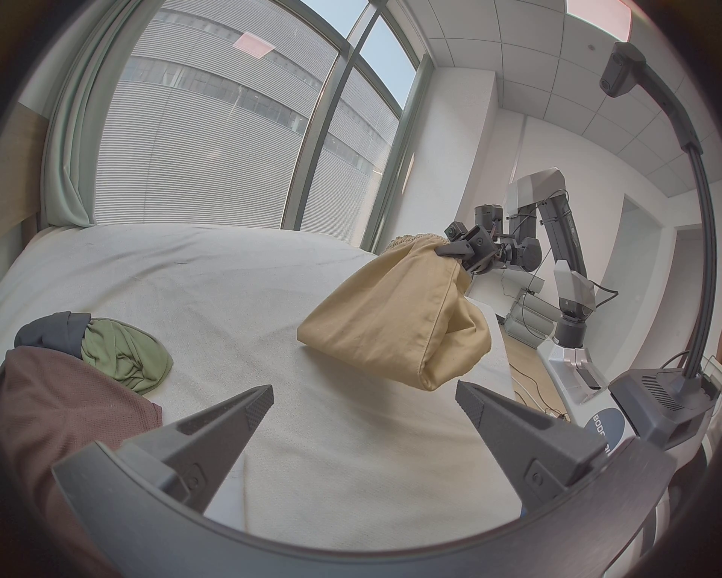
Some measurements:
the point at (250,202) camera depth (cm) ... 116
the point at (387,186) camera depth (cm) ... 196
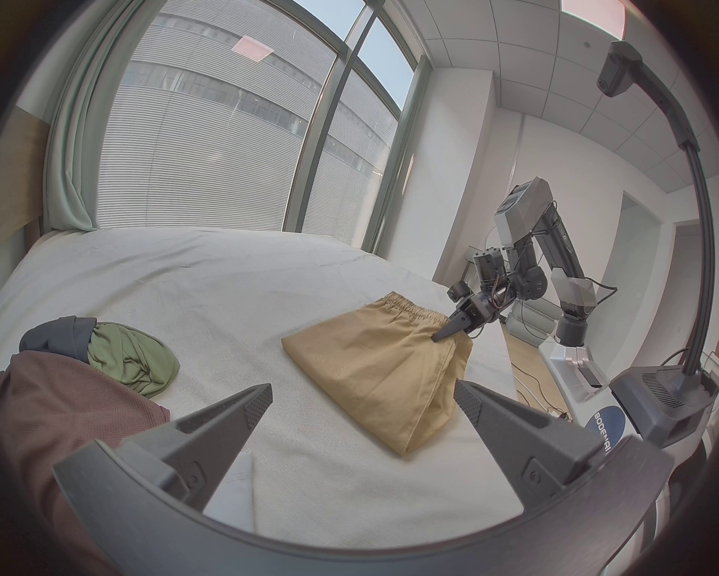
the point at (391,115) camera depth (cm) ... 176
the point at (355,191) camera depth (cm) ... 187
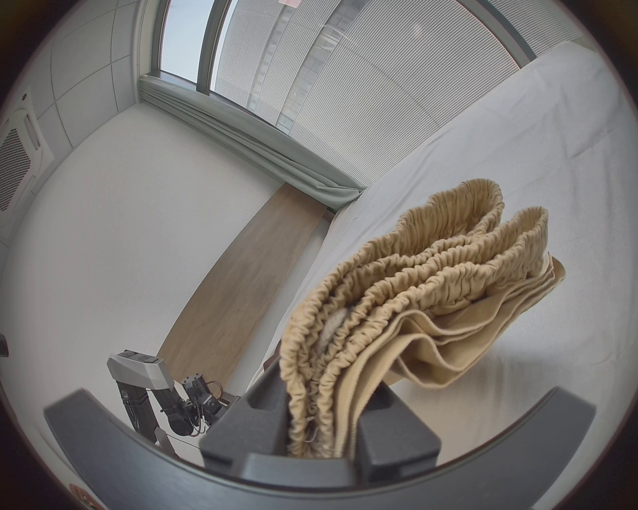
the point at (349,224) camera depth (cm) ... 92
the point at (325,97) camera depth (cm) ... 83
